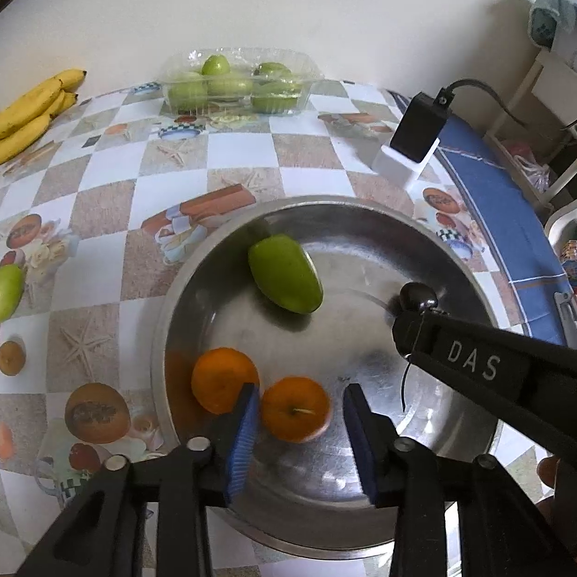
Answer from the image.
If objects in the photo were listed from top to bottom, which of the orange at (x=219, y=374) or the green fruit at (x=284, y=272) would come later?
the orange

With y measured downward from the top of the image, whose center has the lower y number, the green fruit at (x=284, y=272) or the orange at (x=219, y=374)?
the green fruit

